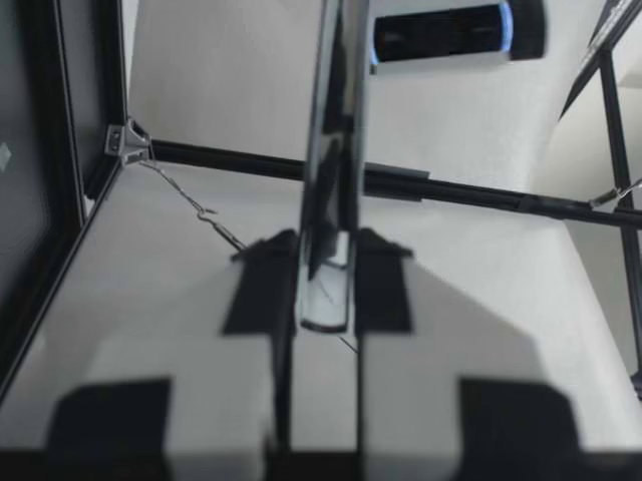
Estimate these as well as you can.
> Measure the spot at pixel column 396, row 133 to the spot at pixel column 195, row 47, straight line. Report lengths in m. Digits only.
0.311
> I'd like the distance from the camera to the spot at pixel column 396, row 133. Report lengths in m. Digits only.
0.932
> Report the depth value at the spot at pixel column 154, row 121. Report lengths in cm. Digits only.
90.9
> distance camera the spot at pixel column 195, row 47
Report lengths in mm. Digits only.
891
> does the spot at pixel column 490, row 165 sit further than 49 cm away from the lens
Yep
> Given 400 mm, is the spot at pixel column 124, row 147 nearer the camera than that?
Nope
